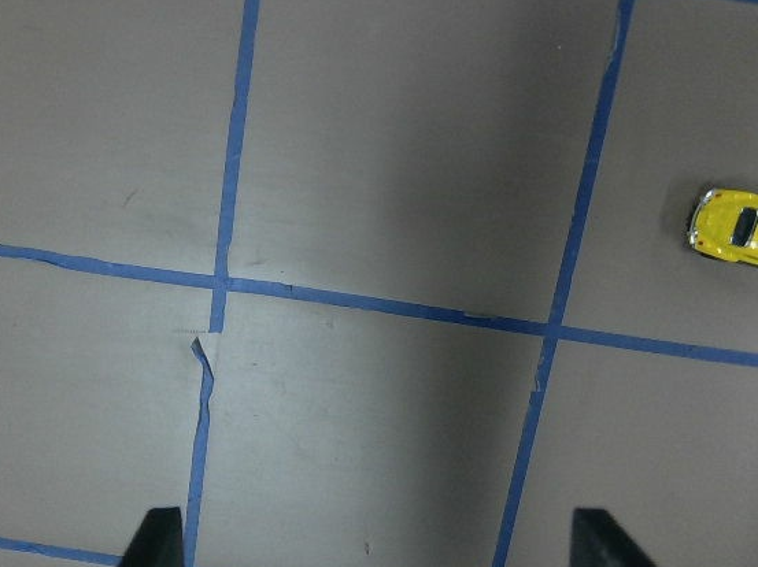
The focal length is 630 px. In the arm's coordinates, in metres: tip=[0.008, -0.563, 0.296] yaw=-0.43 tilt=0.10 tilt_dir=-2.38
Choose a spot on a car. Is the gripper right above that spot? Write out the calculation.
Car: at (725, 214)
Where the gripper would land: (355, 292)
Offset right in the image ~ 0.242 m
Offset up in the image ~ 0.056 m
Image right, in the arm's axes = (cos(yaw), sin(yaw)) = (cos(-0.43), sin(-0.43)) = (0.909, -0.417)
Image up, in the arm's axes = (-sin(yaw), cos(yaw)) = (0.417, 0.909)
Move = offset right * image right + offset up * image up = 0.242 * (0.909, -0.417) + 0.056 * (0.417, 0.909) = (0.243, -0.050) m
Target = tip + move = (0.008, -0.563) + (0.243, -0.050) = (0.251, -0.613) m
Distance to move = sqrt(0.243**2 + (-0.050)**2) = 0.248 m
Lined up (within 0.02 m)? 0.248 >= 0.02, so no
